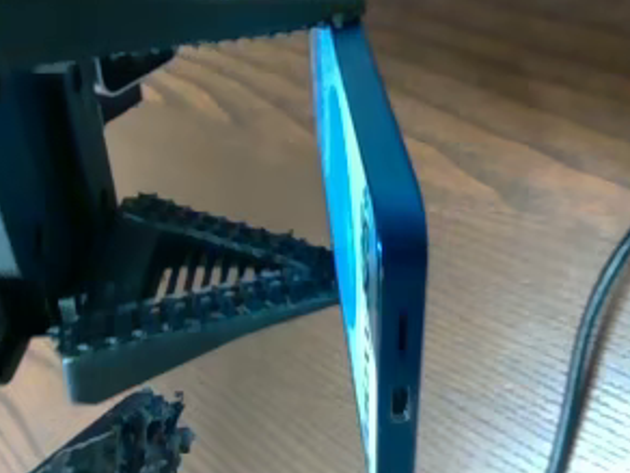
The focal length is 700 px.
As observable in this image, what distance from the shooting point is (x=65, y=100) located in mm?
179

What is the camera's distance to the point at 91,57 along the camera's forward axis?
13.2 centimetres

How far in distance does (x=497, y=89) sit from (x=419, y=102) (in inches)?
1.41

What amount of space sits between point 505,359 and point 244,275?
0.108m

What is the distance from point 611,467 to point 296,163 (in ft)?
0.602

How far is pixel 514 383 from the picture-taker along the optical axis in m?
0.252

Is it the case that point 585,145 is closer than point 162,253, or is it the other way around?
point 162,253

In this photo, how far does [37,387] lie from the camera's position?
0.489 m

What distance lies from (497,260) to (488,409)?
0.181 feet

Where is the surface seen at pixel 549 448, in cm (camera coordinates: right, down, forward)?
(8.2, 7.4, 24.3)

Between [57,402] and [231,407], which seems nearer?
[231,407]

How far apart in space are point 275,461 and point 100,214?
175 mm

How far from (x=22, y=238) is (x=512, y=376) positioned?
6.81 inches

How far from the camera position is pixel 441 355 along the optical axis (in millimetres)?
274

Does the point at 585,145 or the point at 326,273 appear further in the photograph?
the point at 585,145

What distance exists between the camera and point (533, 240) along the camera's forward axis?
24.8cm

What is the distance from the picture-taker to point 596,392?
9.11 inches

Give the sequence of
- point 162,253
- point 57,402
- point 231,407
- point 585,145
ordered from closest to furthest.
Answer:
point 162,253
point 585,145
point 231,407
point 57,402

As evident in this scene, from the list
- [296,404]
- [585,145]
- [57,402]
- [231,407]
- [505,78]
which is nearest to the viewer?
[585,145]

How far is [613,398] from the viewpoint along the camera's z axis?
0.748ft

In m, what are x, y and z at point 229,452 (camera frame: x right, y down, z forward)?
(-0.040, 0.105, 0.357)

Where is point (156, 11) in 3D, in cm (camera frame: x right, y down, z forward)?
(-3.0, -4.2, 13.2)

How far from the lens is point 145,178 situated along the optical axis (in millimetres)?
412
